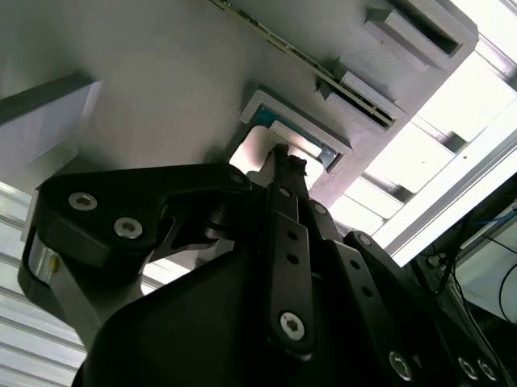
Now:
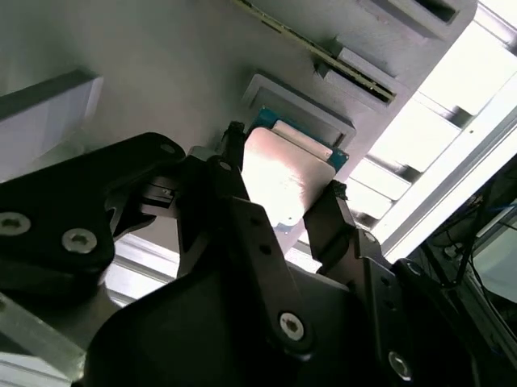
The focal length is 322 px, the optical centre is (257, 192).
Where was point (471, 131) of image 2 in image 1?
[464, 157]
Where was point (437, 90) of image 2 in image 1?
[434, 115]
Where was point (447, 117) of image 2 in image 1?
[442, 141]
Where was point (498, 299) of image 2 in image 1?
[477, 309]
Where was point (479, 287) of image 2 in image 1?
[459, 297]
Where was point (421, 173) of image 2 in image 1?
[413, 194]
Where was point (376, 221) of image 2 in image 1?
hidden
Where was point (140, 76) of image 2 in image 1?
[140, 83]
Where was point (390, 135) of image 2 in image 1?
[386, 156]
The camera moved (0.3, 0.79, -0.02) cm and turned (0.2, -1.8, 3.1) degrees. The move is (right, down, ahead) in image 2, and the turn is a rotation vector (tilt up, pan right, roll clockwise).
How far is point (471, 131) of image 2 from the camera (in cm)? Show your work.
In image 1: (464, 157)
Lens distortion: small
Corrected for the turn = (464, 157) rotated by (-0.2, 1.8, -3.1) degrees = (476, 146)
Disparity in y = 146 - 131 = 15 px
Pixels from centre = 146 - 192 = -46 px
Depth = (focal length · move down - pixels from centre · move ahead) / disparity = (322 · 0.79 - (-46) · (-0.02)) / 15 = (254.38 - 0.92) / 15 = 253.46 / 15 = 16.9 cm
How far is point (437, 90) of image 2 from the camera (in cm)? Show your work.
In image 1: (434, 115)
Lens distortion: small
Corrected for the turn = (434, 115) rotated by (-0.2, 1.8, -3.1) degrees = (443, 105)
Disparity in y = 105 - 90 = 15 px
Pixels from centre = 105 - 192 = -87 px
Depth = (focal length · move down - pixels from centre · move ahead) / disparity = (322 · 0.79 - (-87) · (-0.02)) / 15 = (254.38 - 1.74) / 15 = 252.64 / 15 = 16.8 cm
